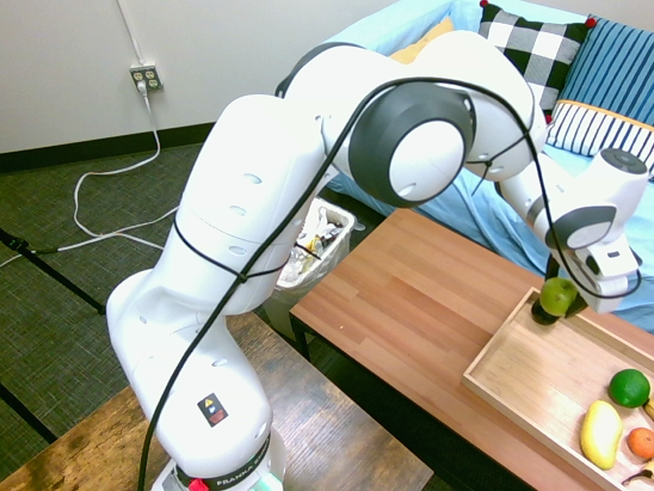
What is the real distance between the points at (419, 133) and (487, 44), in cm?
15.1
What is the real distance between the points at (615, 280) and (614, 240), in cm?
6.2
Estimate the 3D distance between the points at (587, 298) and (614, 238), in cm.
12.0
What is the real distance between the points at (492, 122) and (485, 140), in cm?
2.1
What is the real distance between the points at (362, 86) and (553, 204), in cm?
38.8
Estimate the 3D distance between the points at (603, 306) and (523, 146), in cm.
40.3
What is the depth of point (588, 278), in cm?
78.6
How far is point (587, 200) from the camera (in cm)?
65.7
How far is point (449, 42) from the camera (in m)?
0.46
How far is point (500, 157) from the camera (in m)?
0.50
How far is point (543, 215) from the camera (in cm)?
67.6
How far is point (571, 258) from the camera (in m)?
0.83
